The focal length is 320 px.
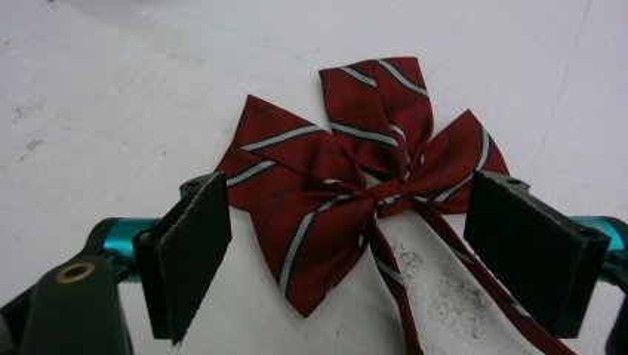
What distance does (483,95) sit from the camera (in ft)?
0.63

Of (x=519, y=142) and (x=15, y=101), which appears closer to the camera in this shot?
(x=519, y=142)

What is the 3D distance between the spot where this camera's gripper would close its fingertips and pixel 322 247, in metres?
0.05

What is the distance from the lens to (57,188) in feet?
0.59

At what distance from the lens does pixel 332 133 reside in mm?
189

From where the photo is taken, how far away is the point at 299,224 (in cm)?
15.3

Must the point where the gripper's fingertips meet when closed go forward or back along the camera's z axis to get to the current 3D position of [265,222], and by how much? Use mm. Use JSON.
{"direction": "forward", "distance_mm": 46}

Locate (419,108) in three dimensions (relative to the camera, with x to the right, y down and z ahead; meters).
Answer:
(0.062, -0.040, 0.188)

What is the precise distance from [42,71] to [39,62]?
0.43 inches

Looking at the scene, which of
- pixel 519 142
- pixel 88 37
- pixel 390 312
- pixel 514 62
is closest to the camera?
pixel 390 312

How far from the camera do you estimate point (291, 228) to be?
153mm

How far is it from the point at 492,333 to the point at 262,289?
10.0 centimetres

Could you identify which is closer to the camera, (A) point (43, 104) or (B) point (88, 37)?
(A) point (43, 104)

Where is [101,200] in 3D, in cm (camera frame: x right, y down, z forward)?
(-11.7, 1.3, 17.7)

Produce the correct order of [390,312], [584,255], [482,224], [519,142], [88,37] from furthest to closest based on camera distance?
1. [88,37]
2. [519,142]
3. [390,312]
4. [482,224]
5. [584,255]

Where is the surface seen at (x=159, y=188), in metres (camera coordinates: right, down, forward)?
(-0.086, 0.006, 0.179)

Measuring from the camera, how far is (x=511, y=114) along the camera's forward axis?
18.5cm

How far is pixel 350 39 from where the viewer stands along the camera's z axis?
8.82 inches

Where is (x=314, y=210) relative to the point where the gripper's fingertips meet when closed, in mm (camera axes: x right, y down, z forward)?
(-8, 10, 46)

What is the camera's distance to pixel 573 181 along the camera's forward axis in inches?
6.44

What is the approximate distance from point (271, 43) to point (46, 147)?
0.16 m

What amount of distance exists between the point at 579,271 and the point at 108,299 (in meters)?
0.09

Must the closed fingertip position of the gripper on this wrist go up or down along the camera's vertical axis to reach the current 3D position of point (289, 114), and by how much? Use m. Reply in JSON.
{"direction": "up", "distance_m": 0.043}

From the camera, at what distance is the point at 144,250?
0.06 meters

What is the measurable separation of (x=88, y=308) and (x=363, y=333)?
11.5 centimetres

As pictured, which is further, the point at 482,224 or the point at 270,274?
the point at 270,274
